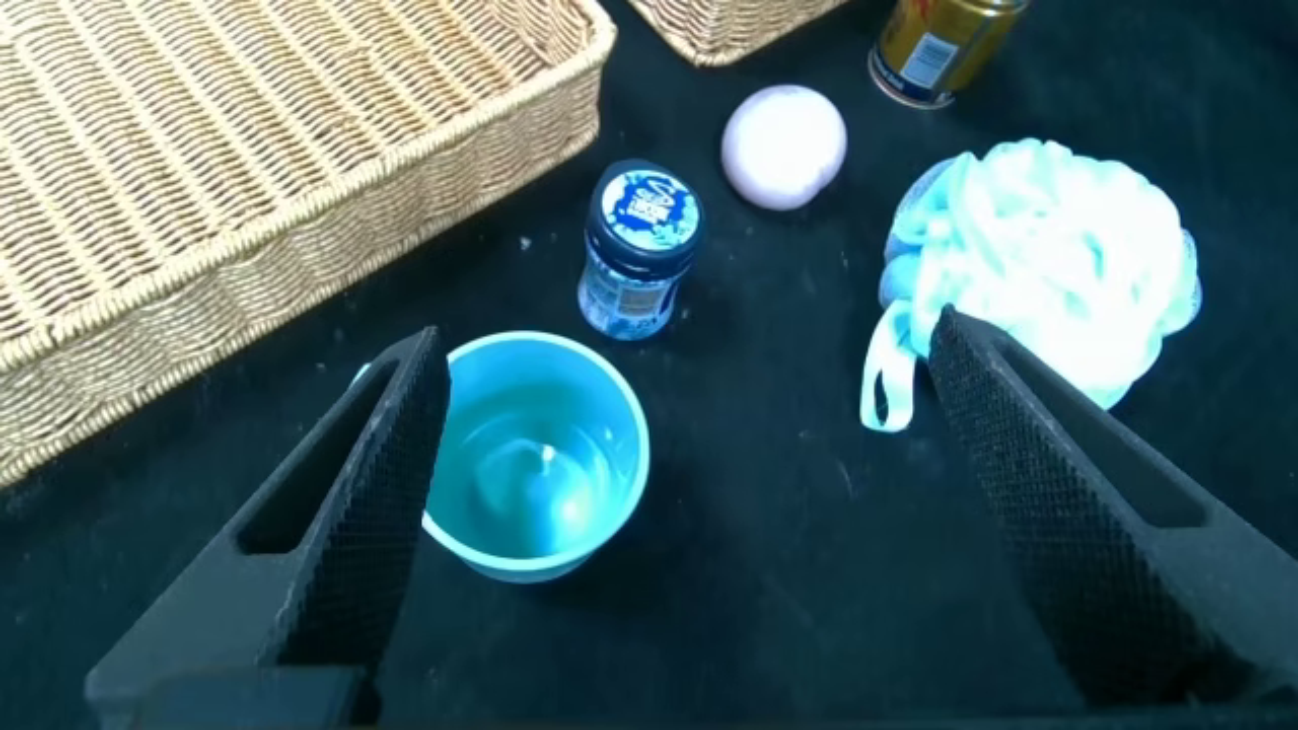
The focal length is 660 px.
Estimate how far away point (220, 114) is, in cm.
34.0
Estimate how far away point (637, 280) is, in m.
0.279
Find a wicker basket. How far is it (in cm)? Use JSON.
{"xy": [250, 140], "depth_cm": 33.7}
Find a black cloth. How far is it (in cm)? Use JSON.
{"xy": [796, 595], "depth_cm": 29.2}
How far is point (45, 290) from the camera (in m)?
0.290
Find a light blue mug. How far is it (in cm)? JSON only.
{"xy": [542, 455], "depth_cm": 29.3}
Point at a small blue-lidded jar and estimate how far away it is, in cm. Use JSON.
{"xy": [645, 211], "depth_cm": 26.7}
